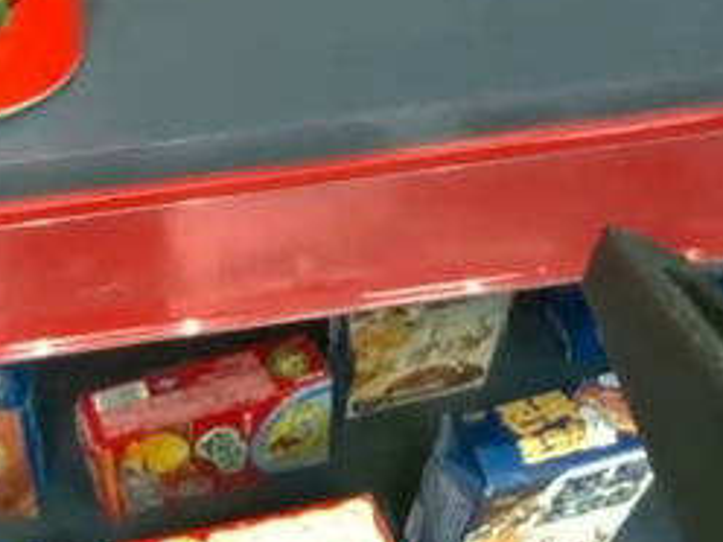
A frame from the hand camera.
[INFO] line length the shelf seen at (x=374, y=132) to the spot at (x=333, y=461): 40.1 cm
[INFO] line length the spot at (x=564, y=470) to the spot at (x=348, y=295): 26.5 cm
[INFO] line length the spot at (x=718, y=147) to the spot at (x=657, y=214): 2.1 cm
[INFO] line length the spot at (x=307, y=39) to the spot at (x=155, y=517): 39.3 cm
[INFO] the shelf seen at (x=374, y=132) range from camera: 23.3 cm
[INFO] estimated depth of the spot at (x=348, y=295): 24.0 cm
